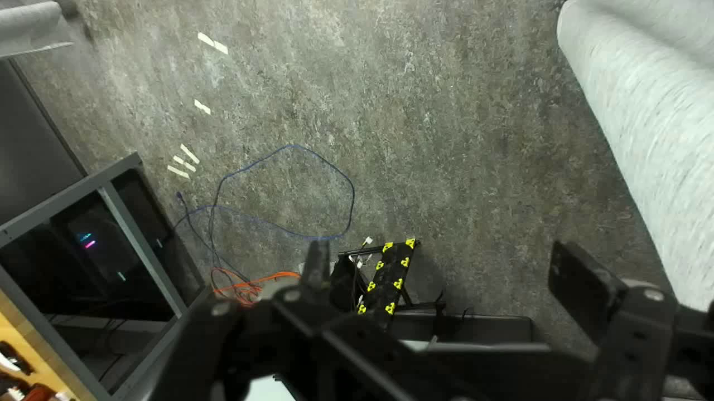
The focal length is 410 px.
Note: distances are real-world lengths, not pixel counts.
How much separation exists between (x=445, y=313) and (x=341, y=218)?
629 mm

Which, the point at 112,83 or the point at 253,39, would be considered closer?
the point at 253,39

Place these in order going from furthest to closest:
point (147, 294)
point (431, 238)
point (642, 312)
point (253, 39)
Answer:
point (147, 294), point (431, 238), point (253, 39), point (642, 312)

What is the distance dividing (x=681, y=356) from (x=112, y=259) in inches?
89.28

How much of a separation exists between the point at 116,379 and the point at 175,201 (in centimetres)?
87.5

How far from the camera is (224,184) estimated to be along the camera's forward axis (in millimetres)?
1892

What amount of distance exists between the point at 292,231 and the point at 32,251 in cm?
122.7

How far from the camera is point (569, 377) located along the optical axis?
0.085 meters

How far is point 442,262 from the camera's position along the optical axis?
1.708 m

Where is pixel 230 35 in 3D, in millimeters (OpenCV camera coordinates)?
(-462, -600, 1482)

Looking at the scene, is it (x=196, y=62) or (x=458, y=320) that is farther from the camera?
(x=458, y=320)

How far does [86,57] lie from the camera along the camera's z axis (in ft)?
5.748

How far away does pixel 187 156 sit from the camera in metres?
1.881

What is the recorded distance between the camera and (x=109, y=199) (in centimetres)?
189.4

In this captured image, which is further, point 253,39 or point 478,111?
point 253,39

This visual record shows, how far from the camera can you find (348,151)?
157.9 cm

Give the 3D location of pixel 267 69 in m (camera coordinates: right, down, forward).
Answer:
(-0.336, -0.486, 1.510)

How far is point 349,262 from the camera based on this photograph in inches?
68.15

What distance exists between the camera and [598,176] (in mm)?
1318

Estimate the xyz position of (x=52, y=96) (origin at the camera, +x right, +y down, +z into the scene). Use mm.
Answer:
(-1456, -500, 1951)

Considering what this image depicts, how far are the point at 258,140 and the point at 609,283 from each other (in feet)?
5.480

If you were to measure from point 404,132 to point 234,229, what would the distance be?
3.431ft

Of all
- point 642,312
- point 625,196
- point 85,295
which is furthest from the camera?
point 85,295
